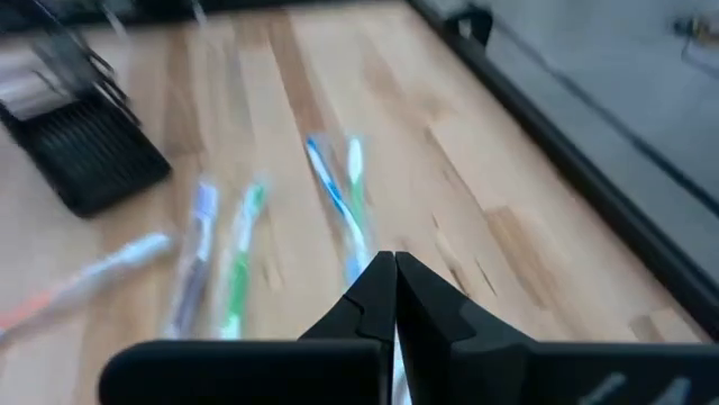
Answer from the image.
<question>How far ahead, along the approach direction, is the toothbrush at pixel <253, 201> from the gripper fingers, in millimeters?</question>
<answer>184</answer>
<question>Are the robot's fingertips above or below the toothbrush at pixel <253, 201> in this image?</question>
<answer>Below</answer>
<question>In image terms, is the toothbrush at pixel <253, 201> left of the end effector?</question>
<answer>Yep</answer>
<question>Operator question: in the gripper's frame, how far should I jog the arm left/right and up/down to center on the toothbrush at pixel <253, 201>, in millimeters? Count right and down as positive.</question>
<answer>(-98, 48)</answer>
